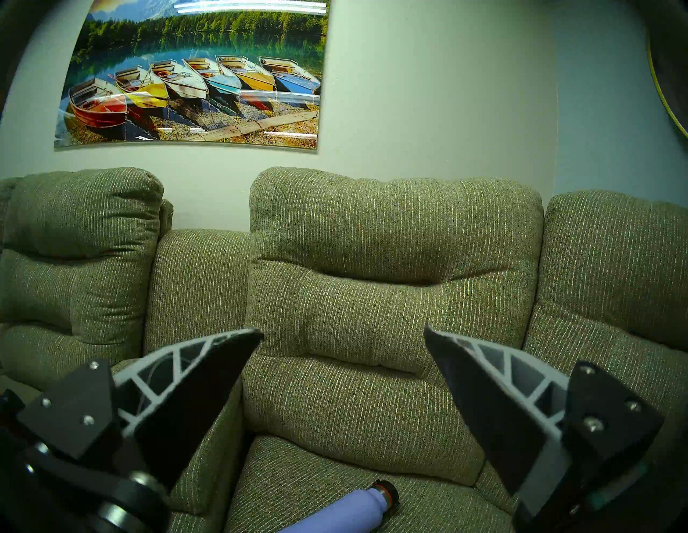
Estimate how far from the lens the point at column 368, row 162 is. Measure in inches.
40.1 in.

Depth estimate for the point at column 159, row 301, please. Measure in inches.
26.7 in.

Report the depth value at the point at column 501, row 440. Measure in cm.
6.1 cm.

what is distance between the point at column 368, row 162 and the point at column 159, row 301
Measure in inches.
34.0 in.

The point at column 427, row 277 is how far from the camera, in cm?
58.4 cm.

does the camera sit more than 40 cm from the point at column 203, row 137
Yes.

